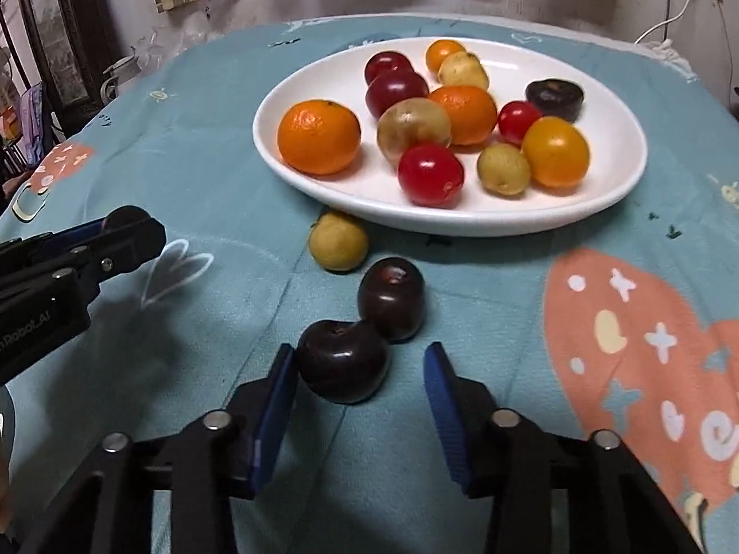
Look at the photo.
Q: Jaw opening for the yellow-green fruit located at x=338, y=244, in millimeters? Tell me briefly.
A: Something like 26 millimetres.
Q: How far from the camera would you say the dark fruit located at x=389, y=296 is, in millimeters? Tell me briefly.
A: It's about 125 millimetres away.
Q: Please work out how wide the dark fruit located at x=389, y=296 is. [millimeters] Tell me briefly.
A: Just about 25 millimetres.
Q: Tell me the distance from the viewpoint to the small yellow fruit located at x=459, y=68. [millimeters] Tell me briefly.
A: Estimated at 222 millimetres.
